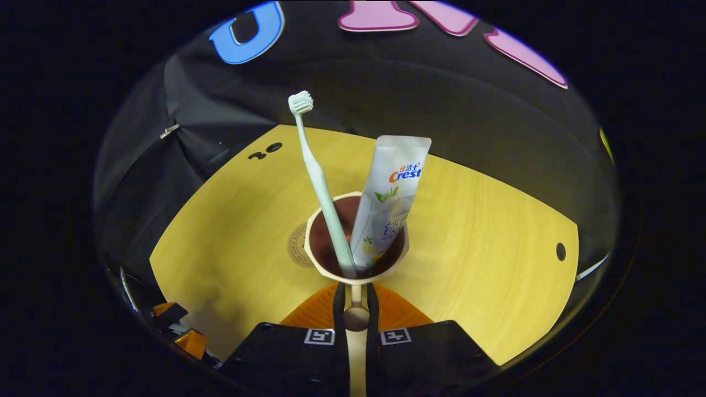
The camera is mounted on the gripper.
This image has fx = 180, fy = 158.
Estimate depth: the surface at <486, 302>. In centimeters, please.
Estimated at 16.8 centimeters.

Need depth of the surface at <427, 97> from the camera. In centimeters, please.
24.0 centimeters, roughly.

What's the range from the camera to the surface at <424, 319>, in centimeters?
7.4 centimeters, roughly.

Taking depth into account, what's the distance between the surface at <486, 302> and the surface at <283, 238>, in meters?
They're about 0.361 meters apart.

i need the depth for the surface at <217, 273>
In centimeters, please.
The camera is 25.2 centimeters from the surface at <217, 273>.

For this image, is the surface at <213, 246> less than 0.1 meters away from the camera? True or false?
false

